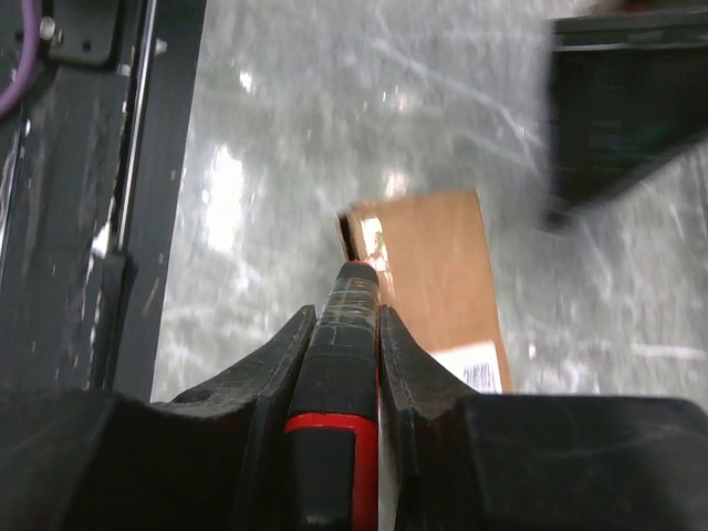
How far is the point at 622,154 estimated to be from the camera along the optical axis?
0.161 m

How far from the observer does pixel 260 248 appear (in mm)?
292

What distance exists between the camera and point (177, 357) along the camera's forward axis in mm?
282

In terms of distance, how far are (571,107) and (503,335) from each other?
0.181m

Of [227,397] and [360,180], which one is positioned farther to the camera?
[360,180]

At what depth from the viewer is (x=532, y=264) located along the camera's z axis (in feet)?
1.021

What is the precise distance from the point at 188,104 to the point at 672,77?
27.2 centimetres

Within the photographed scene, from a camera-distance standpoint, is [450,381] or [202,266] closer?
[450,381]

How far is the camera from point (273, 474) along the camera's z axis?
7.8cm

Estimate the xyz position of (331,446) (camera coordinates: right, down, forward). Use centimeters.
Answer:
(-0.6, 3.4, 8.0)

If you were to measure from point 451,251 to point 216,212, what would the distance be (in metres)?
0.161

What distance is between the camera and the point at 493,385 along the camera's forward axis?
0.225m

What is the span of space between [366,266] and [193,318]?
157 mm

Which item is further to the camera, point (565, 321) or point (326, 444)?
point (565, 321)

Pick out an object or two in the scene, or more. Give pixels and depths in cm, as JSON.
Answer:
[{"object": "express box", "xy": [431, 267], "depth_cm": 22.2}]

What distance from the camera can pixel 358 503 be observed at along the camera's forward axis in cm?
7.4

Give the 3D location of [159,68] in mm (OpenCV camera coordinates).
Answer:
(-138, -133, 294)

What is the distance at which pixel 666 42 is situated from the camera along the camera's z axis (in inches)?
5.22
